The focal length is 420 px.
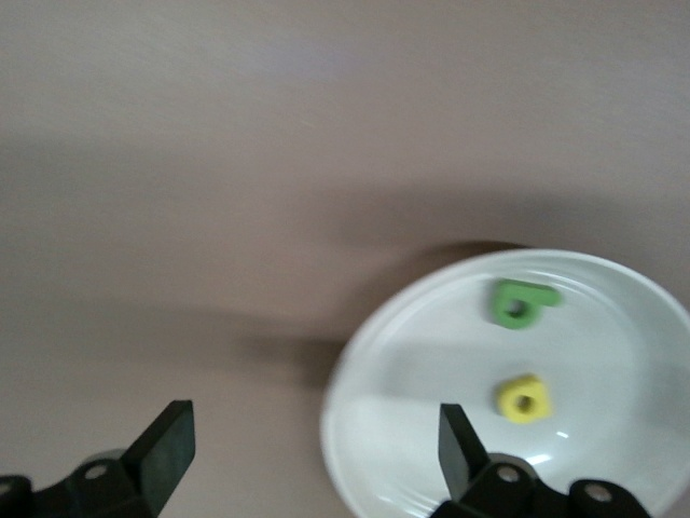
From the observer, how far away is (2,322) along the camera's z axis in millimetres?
233

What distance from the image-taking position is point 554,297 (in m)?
0.213

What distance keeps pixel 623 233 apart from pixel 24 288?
0.320 meters

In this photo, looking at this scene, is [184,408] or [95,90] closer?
[184,408]

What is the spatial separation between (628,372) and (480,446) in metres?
0.159

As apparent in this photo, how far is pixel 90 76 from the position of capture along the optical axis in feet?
0.639

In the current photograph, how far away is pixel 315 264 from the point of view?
0.219 m

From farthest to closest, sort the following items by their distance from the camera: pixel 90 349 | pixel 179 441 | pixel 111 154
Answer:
pixel 90 349, pixel 111 154, pixel 179 441

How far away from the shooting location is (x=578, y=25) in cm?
18.4

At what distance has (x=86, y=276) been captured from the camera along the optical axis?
224mm

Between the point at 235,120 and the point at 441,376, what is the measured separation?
17.2cm

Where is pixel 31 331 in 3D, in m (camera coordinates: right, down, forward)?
(-0.179, 0.040, 0.235)

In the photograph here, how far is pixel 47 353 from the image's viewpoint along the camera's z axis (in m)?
0.238

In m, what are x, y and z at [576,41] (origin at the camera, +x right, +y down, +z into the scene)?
(0.103, -0.099, 0.186)

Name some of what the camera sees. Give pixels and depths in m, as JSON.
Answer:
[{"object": "beige plate", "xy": [431, 368], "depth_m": 0.231}]

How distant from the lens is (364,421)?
9.28 inches

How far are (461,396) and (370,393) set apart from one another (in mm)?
53

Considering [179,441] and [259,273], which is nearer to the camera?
[179,441]
